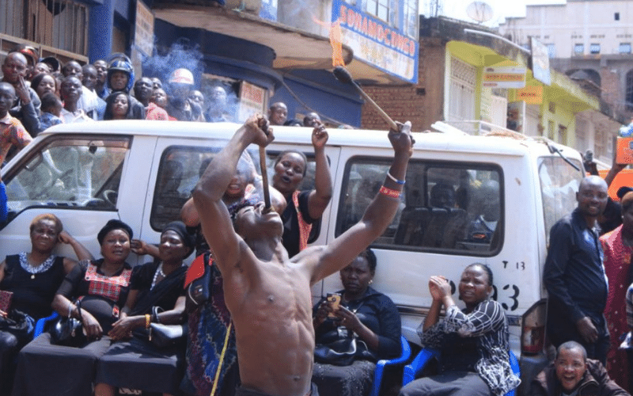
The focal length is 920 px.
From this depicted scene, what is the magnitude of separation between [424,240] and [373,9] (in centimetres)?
1186

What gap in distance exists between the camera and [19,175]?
18.7ft

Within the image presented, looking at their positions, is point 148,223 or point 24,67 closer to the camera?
point 148,223

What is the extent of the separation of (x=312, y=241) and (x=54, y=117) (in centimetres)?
288

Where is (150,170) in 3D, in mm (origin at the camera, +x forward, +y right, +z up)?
(5480, -990, 163)

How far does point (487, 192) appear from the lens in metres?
5.14

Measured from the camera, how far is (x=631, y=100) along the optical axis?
155 ft

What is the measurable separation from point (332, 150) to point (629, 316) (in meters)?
2.06

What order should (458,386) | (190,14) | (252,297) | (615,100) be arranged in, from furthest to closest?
(615,100) > (190,14) > (458,386) > (252,297)

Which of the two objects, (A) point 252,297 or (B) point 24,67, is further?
(B) point 24,67

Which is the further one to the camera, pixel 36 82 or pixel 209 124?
pixel 36 82

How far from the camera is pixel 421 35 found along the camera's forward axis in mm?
19500

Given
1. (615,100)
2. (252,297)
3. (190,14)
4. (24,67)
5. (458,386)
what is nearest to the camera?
(252,297)

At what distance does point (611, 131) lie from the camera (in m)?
37.8

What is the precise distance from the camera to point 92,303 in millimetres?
5449

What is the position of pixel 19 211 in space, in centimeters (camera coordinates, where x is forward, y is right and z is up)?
(567, -184, -9)

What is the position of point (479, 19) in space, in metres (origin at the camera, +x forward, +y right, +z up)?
(20.88, 3.72, 4.06)

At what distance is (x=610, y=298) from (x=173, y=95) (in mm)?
5090

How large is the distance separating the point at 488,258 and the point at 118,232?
84.3 inches

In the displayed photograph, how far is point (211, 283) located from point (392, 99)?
15.0 meters

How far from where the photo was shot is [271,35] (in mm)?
12484

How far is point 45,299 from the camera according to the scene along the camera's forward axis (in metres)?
5.63

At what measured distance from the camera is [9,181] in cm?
571
